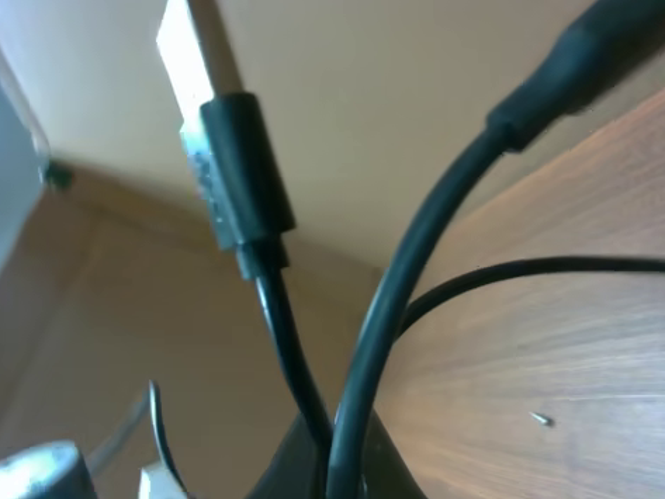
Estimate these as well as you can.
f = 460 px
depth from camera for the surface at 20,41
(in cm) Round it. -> 66 cm
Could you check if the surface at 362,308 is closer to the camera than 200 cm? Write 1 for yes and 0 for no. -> 1
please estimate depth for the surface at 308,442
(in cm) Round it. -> 7 cm
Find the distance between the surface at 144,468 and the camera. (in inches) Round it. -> 32 in
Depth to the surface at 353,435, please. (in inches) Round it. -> 3 in
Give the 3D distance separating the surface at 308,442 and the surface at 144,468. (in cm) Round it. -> 89 cm
